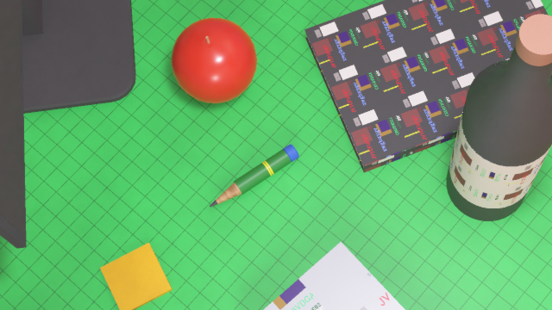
depth of the book located at (424, 58) It's roughly 947 millimetres from the lens.
depth of the tile located at (135, 279) It's roughly 906 millimetres from the lens.
depth of pixel (27, 120) It's roughly 978 millimetres from the lens.
depth of the marker located at (259, 174) It's roughly 922 millimetres from the lens.
depth of pixel (377, 70) It's roughly 946 millimetres from the lens.
depth of pixel (31, 209) It's roughly 944 millimetres from the lens.
